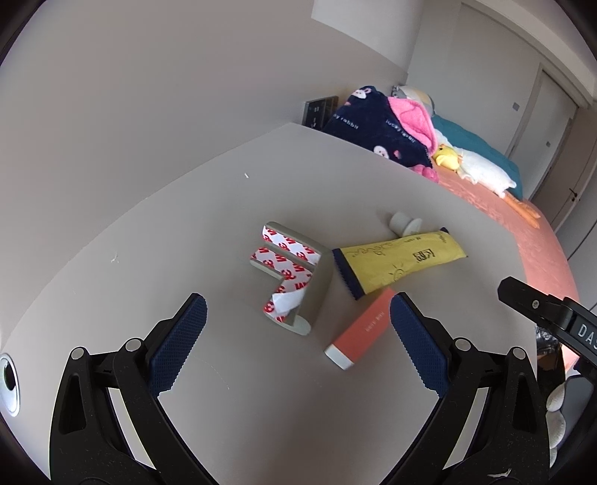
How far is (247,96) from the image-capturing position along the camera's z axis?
26.5 cm

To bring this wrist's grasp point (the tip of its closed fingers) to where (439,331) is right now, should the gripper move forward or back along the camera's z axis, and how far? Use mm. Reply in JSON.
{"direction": "back", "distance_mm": 58}

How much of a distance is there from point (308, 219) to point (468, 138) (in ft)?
6.078

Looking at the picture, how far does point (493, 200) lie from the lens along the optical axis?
1.066 metres

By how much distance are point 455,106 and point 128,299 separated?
3.090m

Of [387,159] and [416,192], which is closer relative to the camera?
[416,192]

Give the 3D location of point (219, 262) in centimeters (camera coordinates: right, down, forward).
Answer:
(-6.3, 2.0, 17.4)

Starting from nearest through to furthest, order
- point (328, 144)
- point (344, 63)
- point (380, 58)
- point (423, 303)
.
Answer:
point (423, 303) < point (328, 144) < point (344, 63) < point (380, 58)

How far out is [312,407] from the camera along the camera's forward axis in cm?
11.2

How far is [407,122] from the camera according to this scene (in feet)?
1.504

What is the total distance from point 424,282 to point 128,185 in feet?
0.993

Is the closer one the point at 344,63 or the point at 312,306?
the point at 312,306

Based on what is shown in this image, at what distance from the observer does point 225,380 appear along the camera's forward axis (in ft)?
0.380

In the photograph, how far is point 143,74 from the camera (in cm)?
12.5

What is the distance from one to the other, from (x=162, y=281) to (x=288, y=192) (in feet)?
0.517

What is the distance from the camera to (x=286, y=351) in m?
0.136

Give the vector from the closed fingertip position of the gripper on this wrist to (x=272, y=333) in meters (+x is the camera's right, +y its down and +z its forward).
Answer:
(-0.018, 0.029, 0.013)

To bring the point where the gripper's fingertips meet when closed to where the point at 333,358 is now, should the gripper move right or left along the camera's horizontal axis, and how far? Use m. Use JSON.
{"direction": "right", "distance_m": 0.022}

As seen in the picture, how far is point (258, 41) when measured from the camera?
0.214m

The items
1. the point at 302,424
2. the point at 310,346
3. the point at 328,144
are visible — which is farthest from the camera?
the point at 328,144

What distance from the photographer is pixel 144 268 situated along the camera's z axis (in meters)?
0.154

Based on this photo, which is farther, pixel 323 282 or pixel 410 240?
pixel 410 240

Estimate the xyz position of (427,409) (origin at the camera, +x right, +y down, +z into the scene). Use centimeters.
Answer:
(9.2, 12.4, 11.1)

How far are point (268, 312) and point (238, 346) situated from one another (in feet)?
0.099

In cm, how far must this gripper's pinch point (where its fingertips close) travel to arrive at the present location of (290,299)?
0.6

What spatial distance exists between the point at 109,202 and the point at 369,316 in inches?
9.61

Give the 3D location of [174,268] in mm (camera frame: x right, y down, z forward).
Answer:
(-99, 24, 162)
